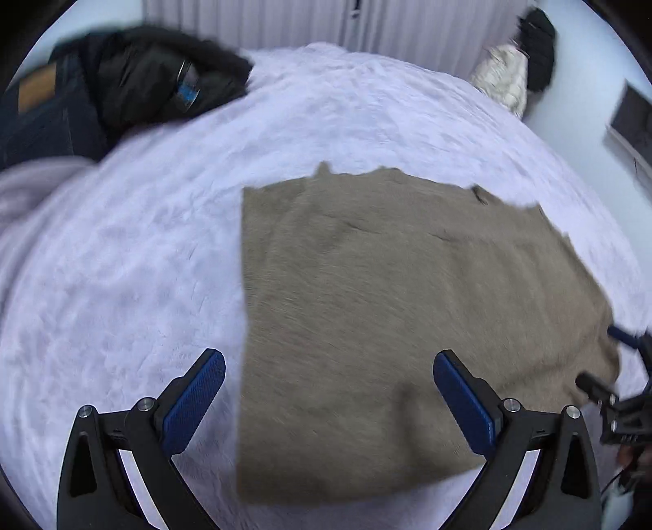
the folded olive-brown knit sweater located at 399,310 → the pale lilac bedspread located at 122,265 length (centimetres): 23.5
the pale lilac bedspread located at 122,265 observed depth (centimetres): 17.0
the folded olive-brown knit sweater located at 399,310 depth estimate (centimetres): 16.3
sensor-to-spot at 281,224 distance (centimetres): 18.4
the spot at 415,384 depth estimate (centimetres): 13.6
